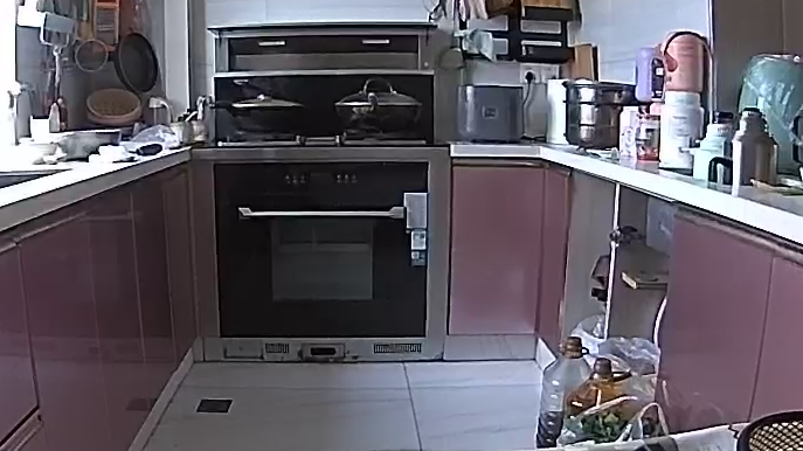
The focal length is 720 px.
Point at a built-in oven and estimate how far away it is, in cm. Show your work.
Pixel: (330, 243)
Edges: (212, 253), (447, 253)
Apparent span = 447 − 212 = 235 px
Real span ≈ 83.9 cm
Depth = focal length × real span / apparent span = 720 × 83.9 / 235 = 257.1 cm
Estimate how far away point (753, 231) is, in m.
1.072
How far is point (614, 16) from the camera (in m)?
2.455
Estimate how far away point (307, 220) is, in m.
2.533
